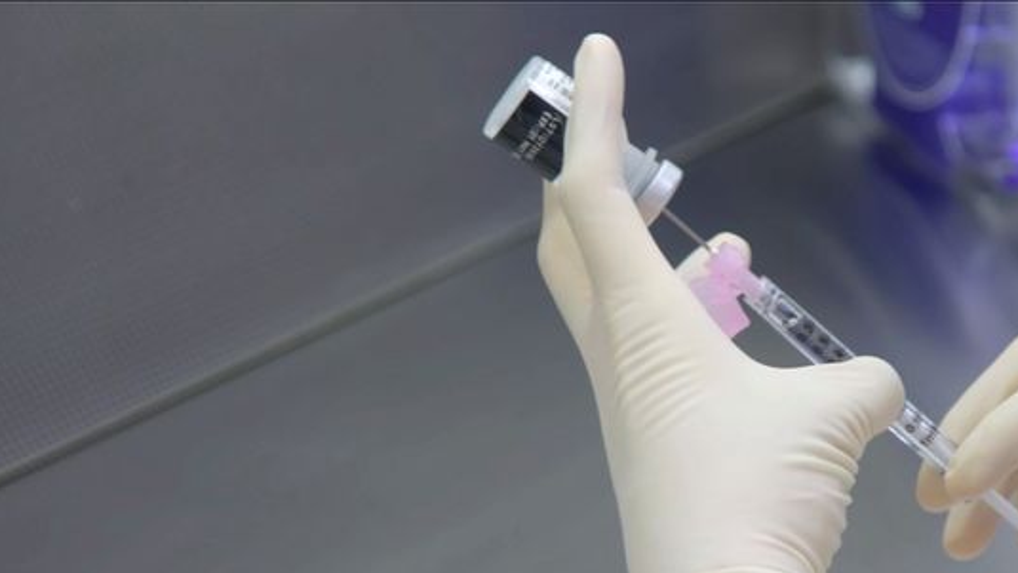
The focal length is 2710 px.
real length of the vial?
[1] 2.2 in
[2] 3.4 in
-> 1
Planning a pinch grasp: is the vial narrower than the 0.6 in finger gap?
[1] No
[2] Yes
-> 1
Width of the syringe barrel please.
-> 0.3 in
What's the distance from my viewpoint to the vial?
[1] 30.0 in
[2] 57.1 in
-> 1
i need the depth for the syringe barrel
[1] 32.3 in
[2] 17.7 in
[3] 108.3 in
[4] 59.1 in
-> 1
